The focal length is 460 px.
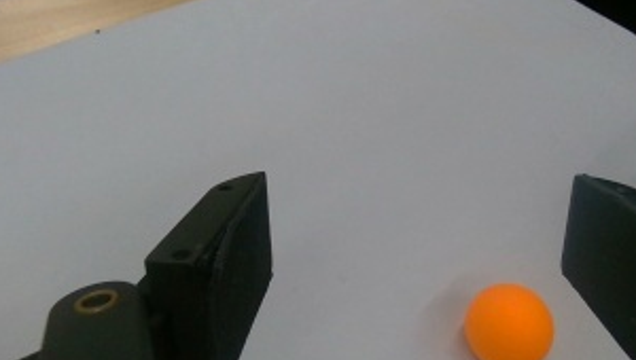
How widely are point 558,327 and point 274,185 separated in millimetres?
175

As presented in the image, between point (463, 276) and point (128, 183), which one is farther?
point (128, 183)

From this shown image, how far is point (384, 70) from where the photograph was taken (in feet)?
1.145

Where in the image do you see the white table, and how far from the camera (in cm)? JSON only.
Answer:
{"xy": [367, 104], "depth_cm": 32.4}

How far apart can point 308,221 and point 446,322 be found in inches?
3.62

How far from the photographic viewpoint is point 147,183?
26.7cm

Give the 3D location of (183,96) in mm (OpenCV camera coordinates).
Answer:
(-86, -54, 313)

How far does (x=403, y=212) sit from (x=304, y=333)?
9.3cm

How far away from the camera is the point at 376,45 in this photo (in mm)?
368

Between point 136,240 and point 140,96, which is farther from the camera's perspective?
point 140,96

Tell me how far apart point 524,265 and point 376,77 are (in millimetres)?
173

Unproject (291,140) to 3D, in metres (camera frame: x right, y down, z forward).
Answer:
(-0.016, -0.025, 0.296)

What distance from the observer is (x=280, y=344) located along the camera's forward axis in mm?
215

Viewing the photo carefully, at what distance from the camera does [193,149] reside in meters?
0.285

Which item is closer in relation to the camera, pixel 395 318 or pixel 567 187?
pixel 395 318

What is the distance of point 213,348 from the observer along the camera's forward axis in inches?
2.86

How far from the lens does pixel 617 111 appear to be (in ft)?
1.135

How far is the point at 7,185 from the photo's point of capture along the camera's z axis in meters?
0.259
